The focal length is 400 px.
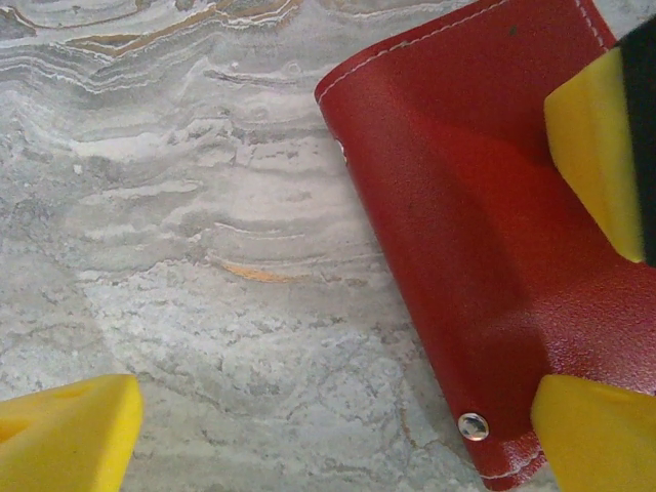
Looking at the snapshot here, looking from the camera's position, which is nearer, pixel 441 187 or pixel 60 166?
pixel 441 187

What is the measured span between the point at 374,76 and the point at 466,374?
72 mm

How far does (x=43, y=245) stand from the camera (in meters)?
0.109

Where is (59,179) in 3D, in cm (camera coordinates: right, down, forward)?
(-7.7, -1.9, 11.2)

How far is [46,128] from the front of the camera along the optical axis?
0.114m

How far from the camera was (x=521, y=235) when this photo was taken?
9.1cm

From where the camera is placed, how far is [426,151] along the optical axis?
0.092 meters

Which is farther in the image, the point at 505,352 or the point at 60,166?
the point at 60,166

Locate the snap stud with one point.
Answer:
(473, 425)

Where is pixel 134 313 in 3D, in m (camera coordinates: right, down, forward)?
(-0.053, 0.018, 0.106)

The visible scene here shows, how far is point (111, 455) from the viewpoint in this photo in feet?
0.270

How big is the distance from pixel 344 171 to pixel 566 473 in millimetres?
86

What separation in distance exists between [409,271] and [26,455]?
7.8 centimetres

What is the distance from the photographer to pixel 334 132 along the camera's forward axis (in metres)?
0.099

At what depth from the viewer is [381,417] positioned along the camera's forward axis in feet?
0.333

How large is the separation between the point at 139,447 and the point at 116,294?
4.0 cm

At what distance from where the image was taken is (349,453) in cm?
10.0
